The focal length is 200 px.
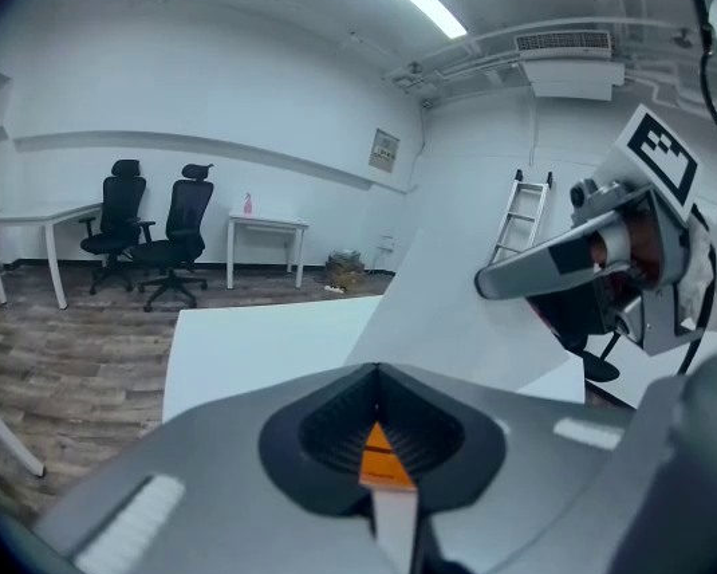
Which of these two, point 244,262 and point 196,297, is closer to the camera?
point 196,297

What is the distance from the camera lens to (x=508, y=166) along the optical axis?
1553mm

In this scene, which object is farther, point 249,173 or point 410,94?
point 410,94

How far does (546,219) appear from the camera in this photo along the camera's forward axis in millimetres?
1370

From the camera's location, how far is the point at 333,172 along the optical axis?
209.3cm

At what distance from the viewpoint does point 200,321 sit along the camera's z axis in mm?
316

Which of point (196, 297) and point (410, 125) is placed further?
point (410, 125)

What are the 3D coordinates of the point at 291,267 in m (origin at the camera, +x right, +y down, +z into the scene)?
(-0.804, -0.226, 2.386)

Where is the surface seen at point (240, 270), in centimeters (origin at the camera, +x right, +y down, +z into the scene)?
(-129.4, -16.6, 208.2)

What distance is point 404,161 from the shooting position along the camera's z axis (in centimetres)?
239.1

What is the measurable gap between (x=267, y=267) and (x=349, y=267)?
95.2 centimetres

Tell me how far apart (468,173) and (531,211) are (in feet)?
2.754

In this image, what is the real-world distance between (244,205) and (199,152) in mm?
690

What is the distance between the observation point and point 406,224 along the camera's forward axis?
270.3 cm

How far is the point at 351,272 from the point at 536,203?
2130mm

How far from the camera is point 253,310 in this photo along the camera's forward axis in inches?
15.15

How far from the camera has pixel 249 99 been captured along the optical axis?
132.8 centimetres

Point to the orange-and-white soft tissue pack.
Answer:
[382,460]
